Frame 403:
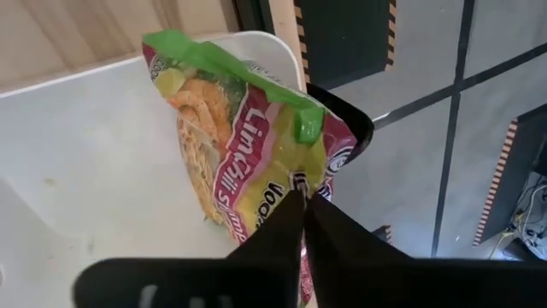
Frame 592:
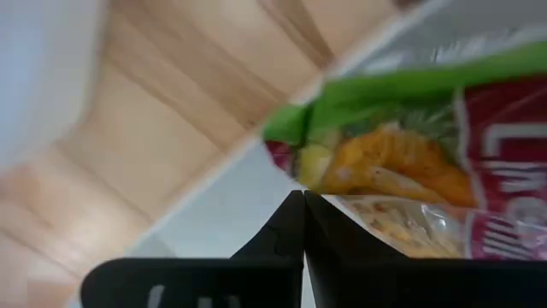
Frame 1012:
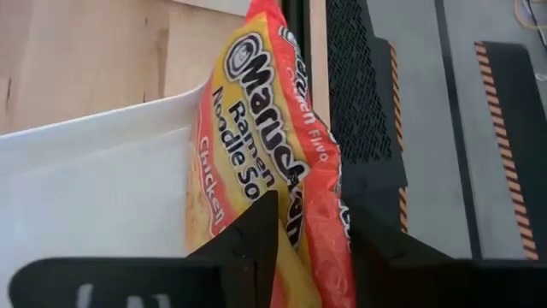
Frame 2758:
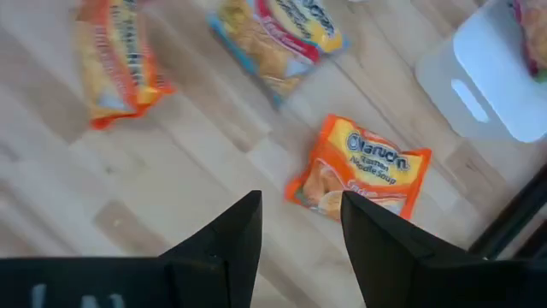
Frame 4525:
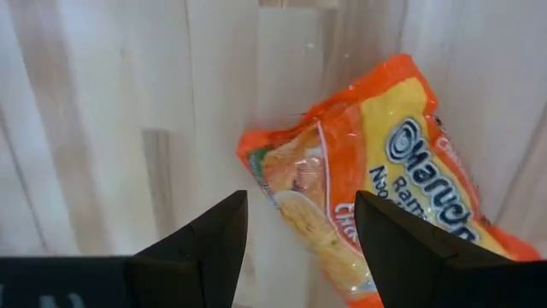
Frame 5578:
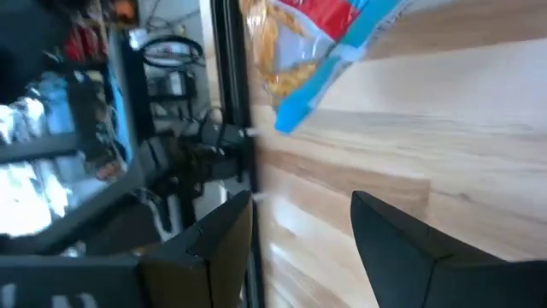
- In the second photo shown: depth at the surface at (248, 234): 15.6 cm
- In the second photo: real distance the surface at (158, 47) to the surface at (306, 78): 6.8 cm
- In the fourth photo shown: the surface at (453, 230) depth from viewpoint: 35.1 cm
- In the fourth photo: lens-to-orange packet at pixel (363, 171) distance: 30.5 cm
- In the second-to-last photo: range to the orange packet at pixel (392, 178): 14.1 cm
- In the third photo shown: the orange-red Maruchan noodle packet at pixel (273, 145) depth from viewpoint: 10.3 cm
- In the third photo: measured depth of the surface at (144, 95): 20.3 cm
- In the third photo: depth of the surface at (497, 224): 141.1 cm
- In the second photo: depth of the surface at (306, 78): 12.7 cm
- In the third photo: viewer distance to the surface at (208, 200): 14.3 cm
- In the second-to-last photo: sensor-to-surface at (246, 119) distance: 18.0 cm
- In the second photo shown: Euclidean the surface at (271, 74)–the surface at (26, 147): 13.1 cm
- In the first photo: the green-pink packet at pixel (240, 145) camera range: 11.4 cm
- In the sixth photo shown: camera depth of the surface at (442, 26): 17.8 cm
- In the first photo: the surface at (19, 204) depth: 19.0 cm
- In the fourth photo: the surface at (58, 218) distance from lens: 30.6 cm
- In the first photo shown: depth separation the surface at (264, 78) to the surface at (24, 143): 6.9 cm
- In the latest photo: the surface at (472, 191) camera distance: 18.0 cm
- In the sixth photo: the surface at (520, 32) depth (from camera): 14.7 cm
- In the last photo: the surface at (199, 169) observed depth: 42.3 cm
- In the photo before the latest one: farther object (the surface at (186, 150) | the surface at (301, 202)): the surface at (186, 150)
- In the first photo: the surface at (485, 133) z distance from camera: 185.0 cm
